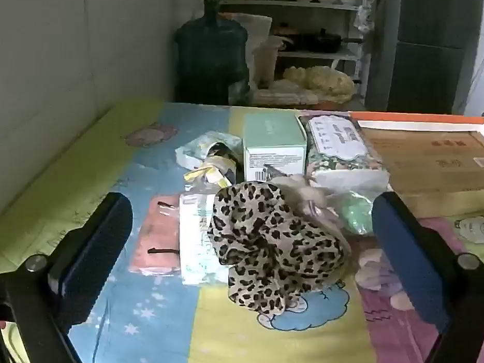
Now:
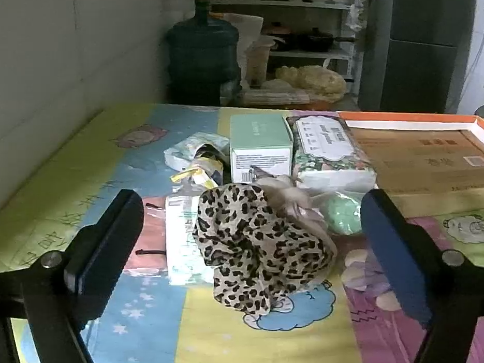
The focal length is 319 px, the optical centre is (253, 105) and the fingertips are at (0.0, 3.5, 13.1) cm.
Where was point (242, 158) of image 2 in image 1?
[255, 157]
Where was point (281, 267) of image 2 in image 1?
[297, 266]
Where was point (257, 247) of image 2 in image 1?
[273, 246]
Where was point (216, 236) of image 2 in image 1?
[231, 235]
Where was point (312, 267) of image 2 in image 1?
[328, 266]
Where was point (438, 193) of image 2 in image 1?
[449, 193]
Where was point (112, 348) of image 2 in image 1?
[123, 349]
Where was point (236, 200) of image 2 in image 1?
[252, 198]
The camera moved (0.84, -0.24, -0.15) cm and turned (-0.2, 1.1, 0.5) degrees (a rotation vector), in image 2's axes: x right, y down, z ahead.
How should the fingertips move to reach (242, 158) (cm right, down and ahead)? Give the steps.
Match in image 1: (255, 157)
Lens distortion: small
With the camera's turn undone = (255, 157) rotated by (0.2, -1.1, -0.5) degrees = (249, 156)
Shift in x = 249 - 242 = 7 px, too small to triangulate
Estimated depth: about 32.5 cm
Right of the camera = (x - centre x) * depth / focal length = (242 - 253) * 32.5 / 319 = -1.1 cm
Down from the camera = (y - centre y) * depth / focal length = (158 - 105) * 32.5 / 319 = 5.4 cm
From the fingertips = (right, down, depth) - fingertips = (-1.1, 5.4, 32.5) - (0.0, 3.5, 13.1) = (-1.1, 1.9, 19.4) cm
Is that point where the fingertips would close? no
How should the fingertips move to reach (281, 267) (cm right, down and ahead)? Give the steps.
Match in image 1: (297, 266)
Lens distortion: too large to triangulate
Estimated depth: about 21.5 cm
Right of the camera: about 2.1 cm
Down from the camera: about 12.0 cm
From the fingertips = (right, down, depth) - fingertips = (2.1, 12.0, 21.5) - (0.0, 3.5, 13.1) = (2.1, 8.5, 8.4) cm
Is that point where the fingertips would close? no
